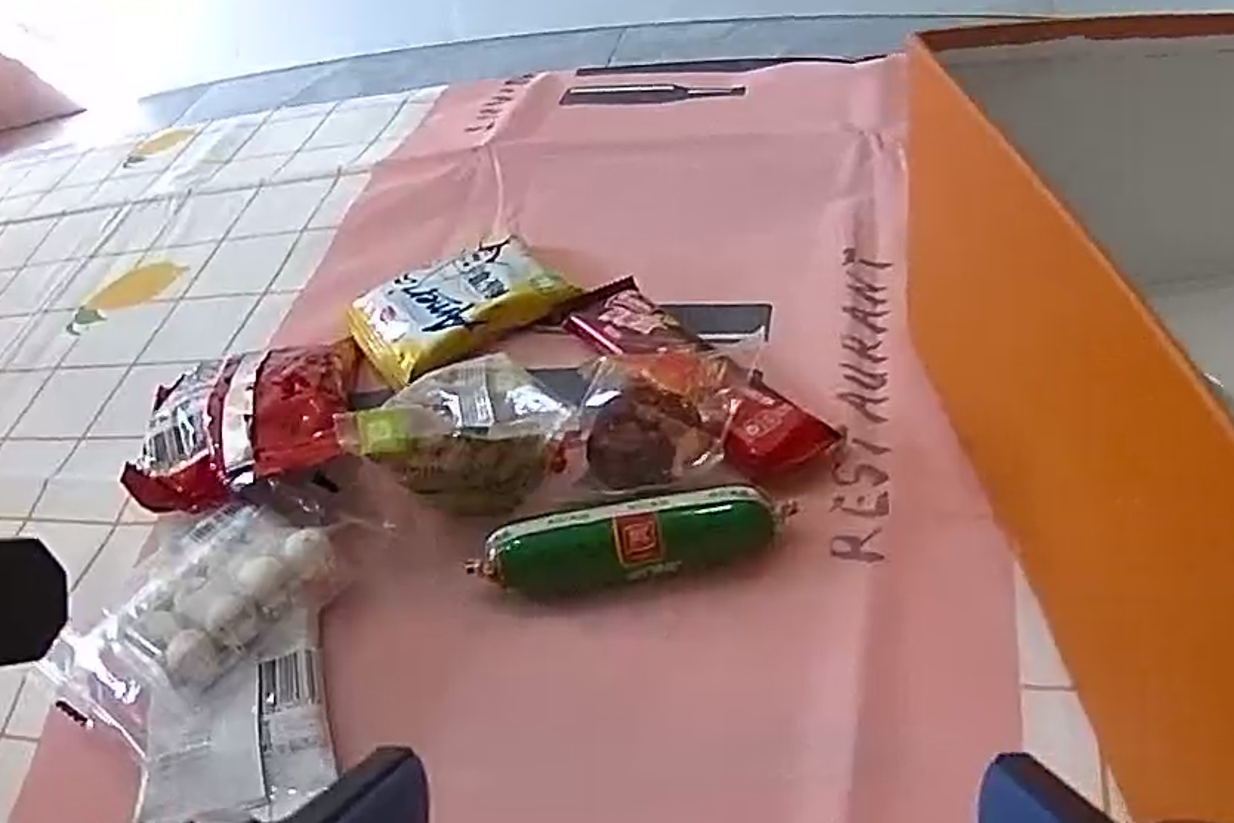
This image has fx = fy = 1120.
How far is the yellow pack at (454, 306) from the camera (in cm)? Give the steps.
True size: about 7.8 cm
Edges: (361, 348), (545, 266)
Apparent size = sqrt((545 - 361)^2 + (348 - 266)^2) = 201 px
Depth = focal length * true size / apparent size = 1120 * 7.8 / 201 = 43.5 cm
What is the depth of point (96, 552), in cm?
35.9
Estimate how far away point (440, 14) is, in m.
1.671
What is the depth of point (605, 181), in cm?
49.6
